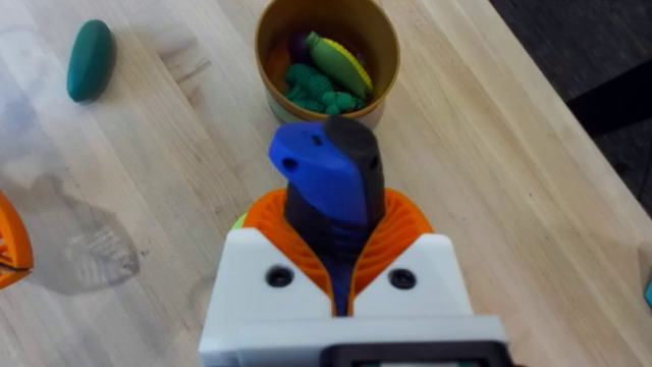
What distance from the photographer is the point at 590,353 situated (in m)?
0.43

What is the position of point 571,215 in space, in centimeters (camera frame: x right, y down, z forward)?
(29.6, 4.6, 45.7)

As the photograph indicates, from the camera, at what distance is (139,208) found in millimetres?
382

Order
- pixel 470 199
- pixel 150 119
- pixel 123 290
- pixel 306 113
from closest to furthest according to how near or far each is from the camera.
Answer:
pixel 306 113 < pixel 123 290 < pixel 150 119 < pixel 470 199

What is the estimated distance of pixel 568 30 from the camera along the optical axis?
1.46 meters

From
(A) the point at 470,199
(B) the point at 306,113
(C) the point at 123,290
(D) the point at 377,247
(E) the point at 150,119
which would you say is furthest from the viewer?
(A) the point at 470,199

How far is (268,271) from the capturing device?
12.2 centimetres

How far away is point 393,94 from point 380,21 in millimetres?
105

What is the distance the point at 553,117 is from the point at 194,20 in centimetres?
45.9

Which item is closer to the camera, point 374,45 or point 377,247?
point 377,247

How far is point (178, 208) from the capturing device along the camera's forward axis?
387 millimetres

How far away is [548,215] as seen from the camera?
0.45 metres

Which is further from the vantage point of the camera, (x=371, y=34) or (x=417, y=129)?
(x=417, y=129)

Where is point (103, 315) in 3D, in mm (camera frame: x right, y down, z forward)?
(-219, 132, 358)

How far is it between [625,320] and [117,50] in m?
0.66

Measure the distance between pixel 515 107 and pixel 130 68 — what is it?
460 mm

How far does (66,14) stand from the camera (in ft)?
1.34

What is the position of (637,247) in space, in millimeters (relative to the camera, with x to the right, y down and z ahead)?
(382, 86, 463)

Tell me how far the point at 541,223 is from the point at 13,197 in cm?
57.3

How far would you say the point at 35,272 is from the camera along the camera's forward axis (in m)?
0.36

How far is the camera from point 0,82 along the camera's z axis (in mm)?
384

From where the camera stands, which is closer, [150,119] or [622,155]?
[150,119]

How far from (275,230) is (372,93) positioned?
0.28 meters
